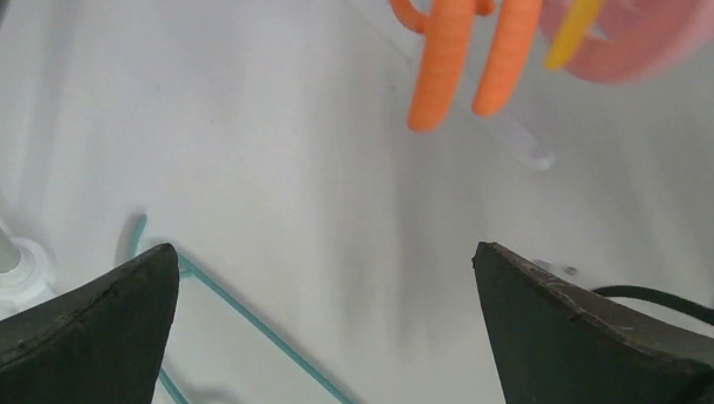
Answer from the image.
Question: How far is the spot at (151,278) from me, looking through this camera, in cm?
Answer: 12.5 cm

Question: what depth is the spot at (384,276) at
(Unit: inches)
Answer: 20.4 in

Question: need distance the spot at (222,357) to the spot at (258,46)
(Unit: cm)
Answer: 36.2 cm

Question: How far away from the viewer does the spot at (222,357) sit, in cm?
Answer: 44.9 cm

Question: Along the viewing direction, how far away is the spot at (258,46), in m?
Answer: 0.604 m

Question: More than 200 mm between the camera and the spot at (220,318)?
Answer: yes

